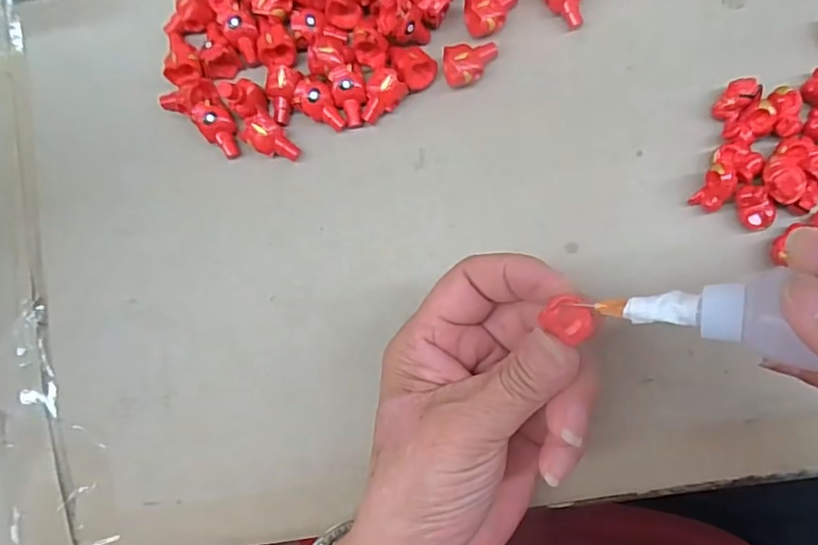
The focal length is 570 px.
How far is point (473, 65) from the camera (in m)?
0.256
